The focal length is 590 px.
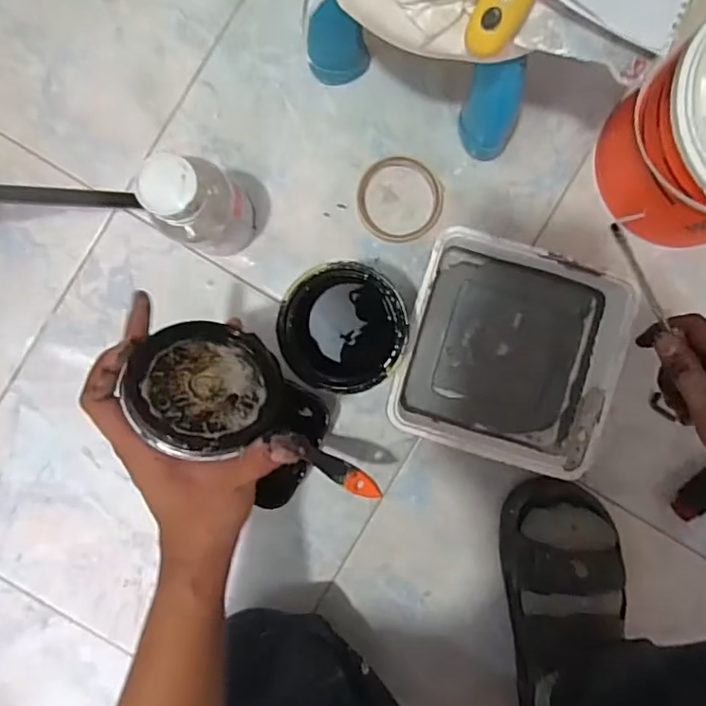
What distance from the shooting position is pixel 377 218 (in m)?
0.608

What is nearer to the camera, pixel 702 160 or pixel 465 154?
pixel 702 160

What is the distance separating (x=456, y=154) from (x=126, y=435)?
16.62 inches

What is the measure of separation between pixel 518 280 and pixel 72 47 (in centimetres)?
51.9

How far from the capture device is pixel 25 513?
2.099ft

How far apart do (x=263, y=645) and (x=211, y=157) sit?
1.502 feet

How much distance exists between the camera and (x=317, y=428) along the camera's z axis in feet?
1.858

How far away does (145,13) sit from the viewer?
1.943 ft

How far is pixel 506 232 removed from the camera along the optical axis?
1.993 feet

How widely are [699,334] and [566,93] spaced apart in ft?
0.967

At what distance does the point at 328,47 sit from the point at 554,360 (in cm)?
38.3

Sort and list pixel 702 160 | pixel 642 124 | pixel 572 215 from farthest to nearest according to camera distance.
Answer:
1. pixel 572 215
2. pixel 642 124
3. pixel 702 160

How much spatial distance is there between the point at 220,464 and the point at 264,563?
28.6 centimetres

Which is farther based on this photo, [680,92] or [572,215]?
[572,215]

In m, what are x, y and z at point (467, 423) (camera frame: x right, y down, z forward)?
(0.119, 0.071, 0.616)

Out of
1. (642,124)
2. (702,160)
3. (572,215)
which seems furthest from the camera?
(572,215)

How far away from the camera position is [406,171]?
1.944 feet

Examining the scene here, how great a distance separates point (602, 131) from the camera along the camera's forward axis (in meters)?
0.588

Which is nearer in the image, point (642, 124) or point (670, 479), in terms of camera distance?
point (642, 124)

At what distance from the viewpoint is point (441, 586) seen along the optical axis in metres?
0.629

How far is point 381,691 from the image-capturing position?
1.837 feet

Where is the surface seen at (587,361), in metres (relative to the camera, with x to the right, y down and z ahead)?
(0.241, 0.008, 0.603)

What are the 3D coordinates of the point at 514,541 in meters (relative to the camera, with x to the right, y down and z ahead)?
(0.158, 0.183, 0.587)
